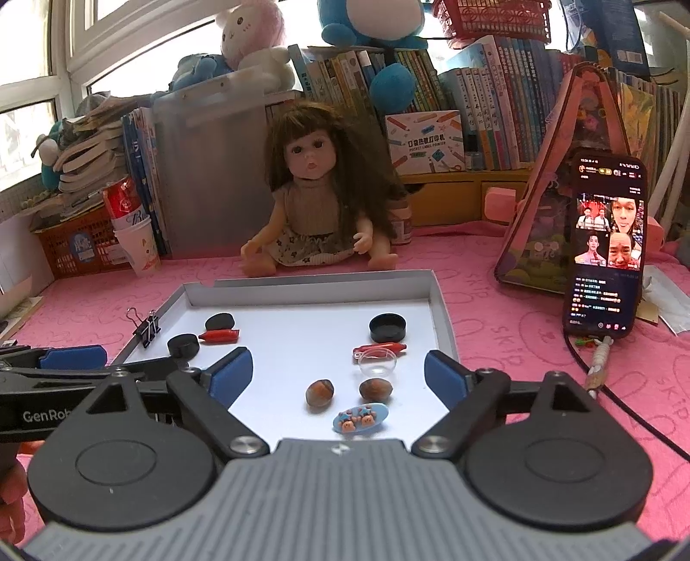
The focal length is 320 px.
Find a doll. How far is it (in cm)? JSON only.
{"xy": [331, 184], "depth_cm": 41.1}
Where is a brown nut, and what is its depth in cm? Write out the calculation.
Position in the image: (319, 394)
Edges: (305, 393), (333, 393)
Size in pixels = 333 - 305 = 28 px
True size: about 2.1 cm
Distance = focal length * true size / size in pixels = 320 * 2.1 / 28 = 24.0 cm
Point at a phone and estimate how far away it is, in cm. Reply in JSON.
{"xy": [609, 184], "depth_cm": 20.2}
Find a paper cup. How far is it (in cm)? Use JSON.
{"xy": [137, 242], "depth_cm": 47.8}
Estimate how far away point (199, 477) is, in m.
0.044
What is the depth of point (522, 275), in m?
0.315
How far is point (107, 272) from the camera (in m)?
0.569
